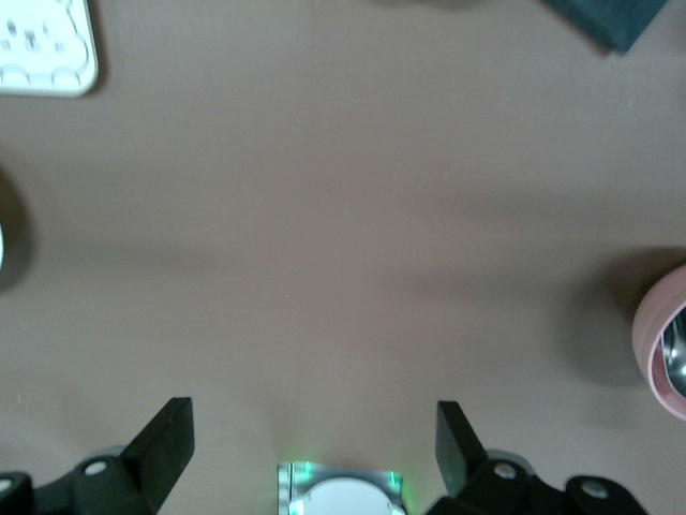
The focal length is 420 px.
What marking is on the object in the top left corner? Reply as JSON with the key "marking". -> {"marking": "line drawing of a cartoon animal face"}
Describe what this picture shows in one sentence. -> A robot gripper's black fingers reach over a plain greyish surface, with a white item bearing a cartoon animal, a teal item, a pink round container and a green-lit object around the edges.
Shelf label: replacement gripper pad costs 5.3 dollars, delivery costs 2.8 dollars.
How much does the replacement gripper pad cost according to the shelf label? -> The replacement gripper pad costs 5.3 dollars.
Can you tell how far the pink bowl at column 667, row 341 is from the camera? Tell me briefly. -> 454 mm.
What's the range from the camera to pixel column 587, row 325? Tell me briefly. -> Roughly 510 mm from the viewpoint.
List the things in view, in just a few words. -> White item with cartoon animal, teal item, pink container with something shiny inside, green-lit object, black gripper fingers
